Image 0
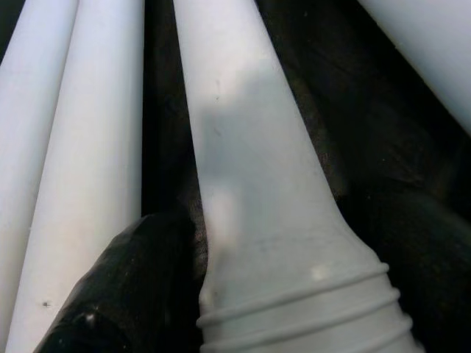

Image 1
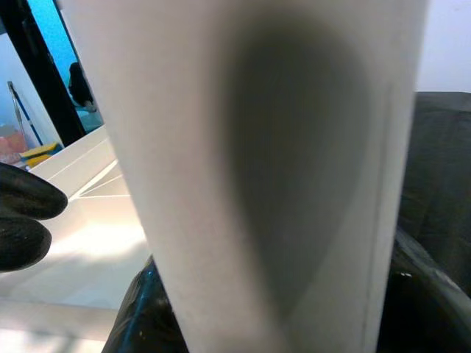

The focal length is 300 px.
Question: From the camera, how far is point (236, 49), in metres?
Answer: 0.039 m

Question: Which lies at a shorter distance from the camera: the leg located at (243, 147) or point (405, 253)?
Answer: the leg located at (243, 147)

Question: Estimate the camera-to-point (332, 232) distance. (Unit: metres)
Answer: 0.051 m

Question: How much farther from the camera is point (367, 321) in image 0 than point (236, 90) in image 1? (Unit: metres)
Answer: 0.021 m

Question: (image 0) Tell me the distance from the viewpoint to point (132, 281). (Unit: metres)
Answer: 0.062 m

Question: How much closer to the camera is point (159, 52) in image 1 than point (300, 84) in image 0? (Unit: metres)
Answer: 0.084 m

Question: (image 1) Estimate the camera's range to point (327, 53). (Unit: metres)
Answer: 0.041 m

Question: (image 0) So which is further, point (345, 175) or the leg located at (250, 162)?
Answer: point (345, 175)

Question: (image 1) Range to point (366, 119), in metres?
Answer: 0.046 m

